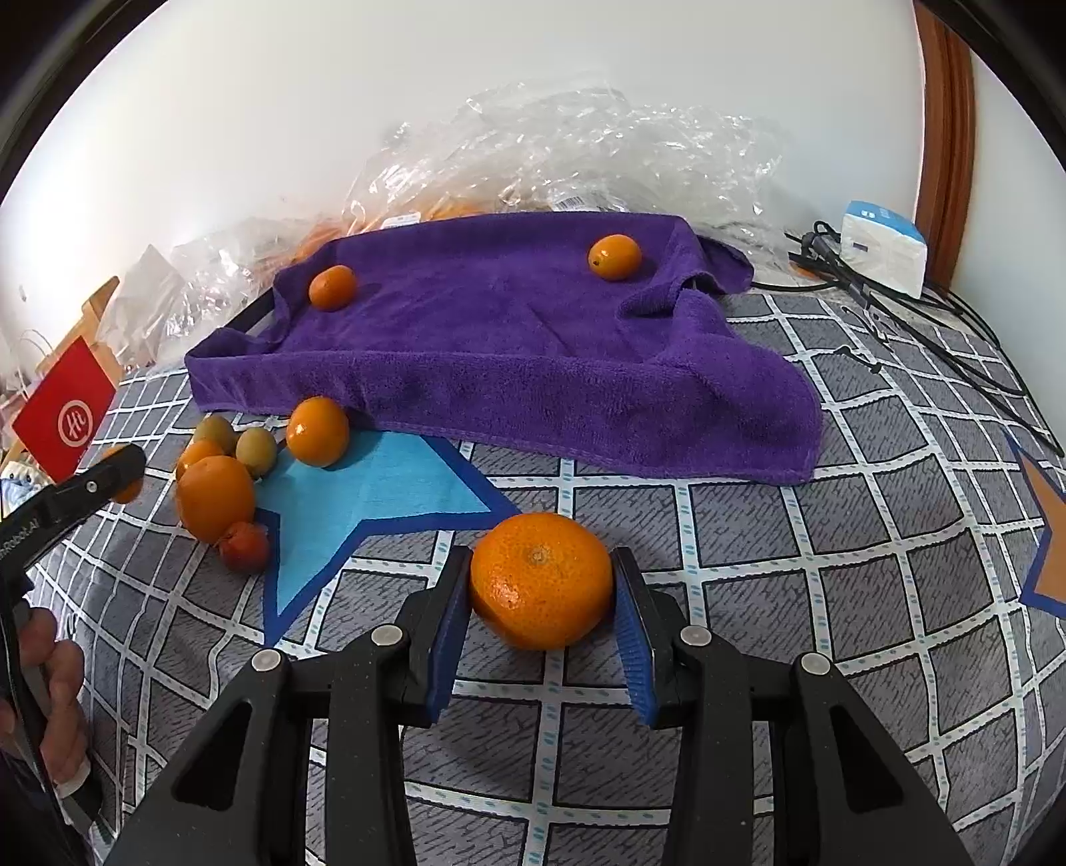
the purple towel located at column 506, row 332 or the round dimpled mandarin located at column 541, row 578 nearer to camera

the round dimpled mandarin

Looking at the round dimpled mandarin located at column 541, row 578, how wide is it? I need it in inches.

1.4 in

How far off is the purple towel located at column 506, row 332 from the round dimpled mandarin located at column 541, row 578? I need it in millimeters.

153 mm

